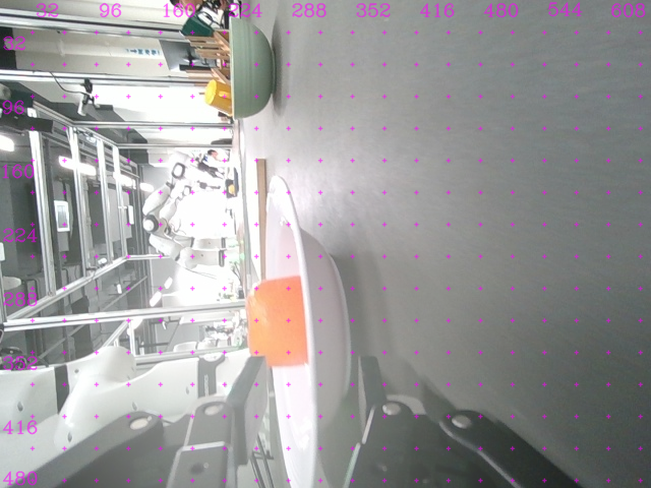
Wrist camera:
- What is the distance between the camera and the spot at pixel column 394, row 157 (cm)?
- Approximately 16.6 cm.
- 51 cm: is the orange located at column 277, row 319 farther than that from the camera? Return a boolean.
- False
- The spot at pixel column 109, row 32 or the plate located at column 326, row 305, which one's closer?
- I'd say the plate located at column 326, row 305.
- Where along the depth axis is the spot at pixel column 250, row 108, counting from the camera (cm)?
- I'd say 53.8 cm.
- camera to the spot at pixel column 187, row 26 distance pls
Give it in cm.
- The depth is 108.6 cm.
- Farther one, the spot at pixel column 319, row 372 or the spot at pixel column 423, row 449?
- The spot at pixel column 319, row 372 sits farther back.
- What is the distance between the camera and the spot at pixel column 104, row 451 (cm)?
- Maybe 9.8 cm.
